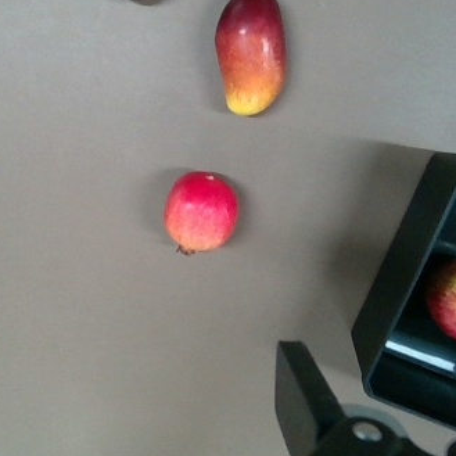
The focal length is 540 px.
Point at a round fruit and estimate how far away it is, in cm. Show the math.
Location: (200, 204)
Edge pixels: (200, 172), (200, 251)
Apparent size = 251 - 172 = 79 px
Real size ~ 7.9 cm
Distance from the camera = focal length * real size / apparent size = 540 * 7.9 / 79 = 54.0 cm
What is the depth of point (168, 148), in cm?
58.7
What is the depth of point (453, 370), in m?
0.581
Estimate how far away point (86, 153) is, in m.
0.601
